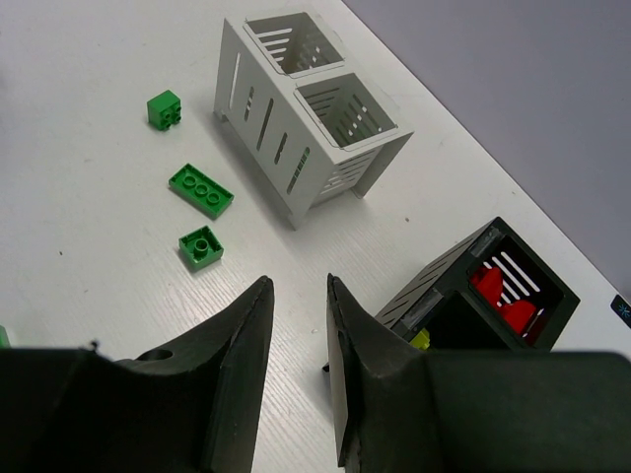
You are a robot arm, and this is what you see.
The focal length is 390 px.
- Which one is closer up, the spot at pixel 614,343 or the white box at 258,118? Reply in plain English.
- Depth-wise, of the spot at pixel 614,343 and the white box at 258,118, the nearer is the white box at 258,118.
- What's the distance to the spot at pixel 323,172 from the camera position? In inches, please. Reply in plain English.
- Along the camera's viewing axis, the spot at pixel 323,172 is 13.8 inches out.
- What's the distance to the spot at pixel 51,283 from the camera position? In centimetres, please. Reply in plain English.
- Measured from the camera, the spot at pixel 51,283 is 34.6 centimetres away.
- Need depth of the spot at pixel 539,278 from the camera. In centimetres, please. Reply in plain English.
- Relative to the camera, the spot at pixel 539,278 sits at a depth of 35.9 centimetres.
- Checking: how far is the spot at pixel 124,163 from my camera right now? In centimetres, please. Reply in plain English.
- The camera is separated from the spot at pixel 124,163 by 41.6 centimetres.
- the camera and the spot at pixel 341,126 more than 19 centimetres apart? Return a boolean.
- true
